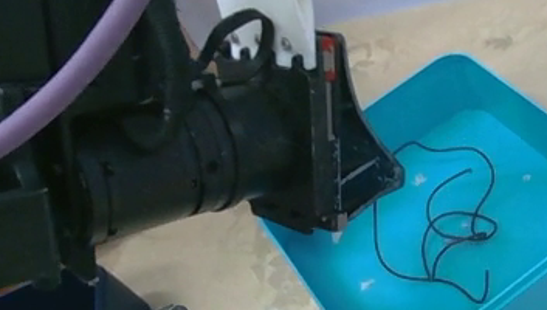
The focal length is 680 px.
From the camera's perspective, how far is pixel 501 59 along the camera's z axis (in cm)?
52.8

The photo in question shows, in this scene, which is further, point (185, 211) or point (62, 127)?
point (185, 211)

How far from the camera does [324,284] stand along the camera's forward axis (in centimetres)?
45.6

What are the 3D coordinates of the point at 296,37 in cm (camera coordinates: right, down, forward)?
(1.1, -4.9, 30.1)

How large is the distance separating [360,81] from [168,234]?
205 mm

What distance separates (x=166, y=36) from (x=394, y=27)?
0.391 m

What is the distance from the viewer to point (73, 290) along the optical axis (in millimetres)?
514

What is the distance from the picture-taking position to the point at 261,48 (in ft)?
0.996

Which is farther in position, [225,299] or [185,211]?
[225,299]

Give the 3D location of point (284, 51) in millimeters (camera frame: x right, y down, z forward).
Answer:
(6, -44, 306)

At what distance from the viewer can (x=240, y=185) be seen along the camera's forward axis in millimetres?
309

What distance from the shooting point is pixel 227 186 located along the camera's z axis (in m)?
0.303

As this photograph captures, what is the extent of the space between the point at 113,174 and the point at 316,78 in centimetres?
9.9

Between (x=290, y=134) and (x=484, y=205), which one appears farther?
(x=484, y=205)

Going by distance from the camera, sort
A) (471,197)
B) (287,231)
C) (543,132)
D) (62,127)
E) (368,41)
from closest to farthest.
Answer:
(62,127) < (543,132) < (471,197) < (287,231) < (368,41)

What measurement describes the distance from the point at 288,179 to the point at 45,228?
4.65 inches

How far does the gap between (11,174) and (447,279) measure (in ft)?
0.878

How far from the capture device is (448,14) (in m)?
0.594

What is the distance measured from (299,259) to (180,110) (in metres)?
0.226

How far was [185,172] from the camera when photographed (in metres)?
0.287

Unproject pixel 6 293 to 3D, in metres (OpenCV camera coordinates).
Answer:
(-0.186, 0.100, 0.508)

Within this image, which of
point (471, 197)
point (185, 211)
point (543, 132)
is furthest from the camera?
point (471, 197)

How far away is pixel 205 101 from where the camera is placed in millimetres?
295
